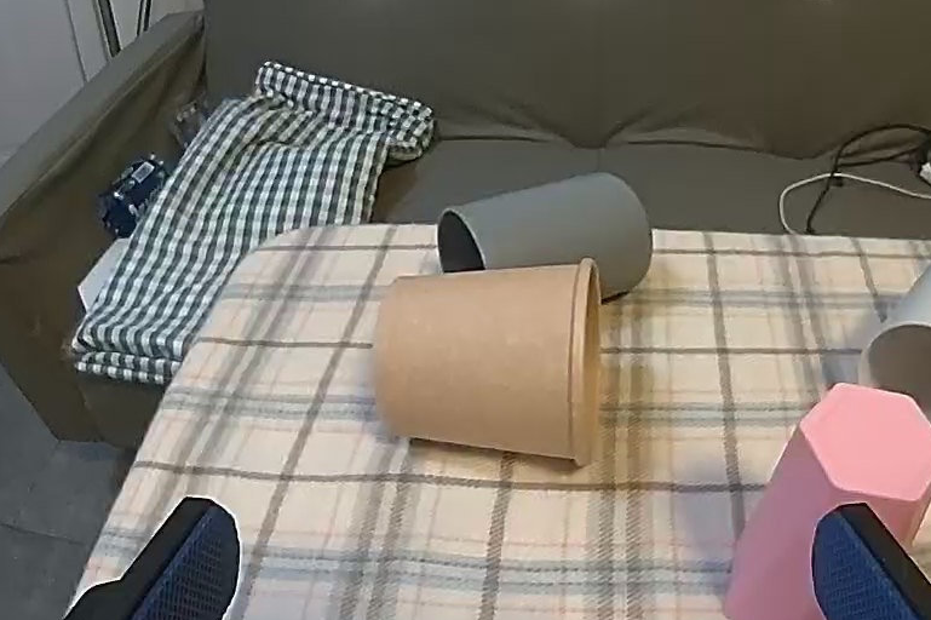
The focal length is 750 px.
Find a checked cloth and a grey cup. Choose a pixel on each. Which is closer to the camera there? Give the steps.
Checked cloth: pixel (262, 199), depth ≈ 81.4 cm
Grey cup: pixel (552, 229), depth ≈ 37.8 cm
Depths: 37.8 < 81.4
Closer to the camera: grey cup
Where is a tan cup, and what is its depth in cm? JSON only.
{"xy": [492, 362], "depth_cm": 29.2}
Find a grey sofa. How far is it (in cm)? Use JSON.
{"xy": [610, 53], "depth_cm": 96.8}
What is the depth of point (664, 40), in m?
0.953
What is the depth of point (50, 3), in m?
1.097
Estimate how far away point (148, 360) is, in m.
0.680
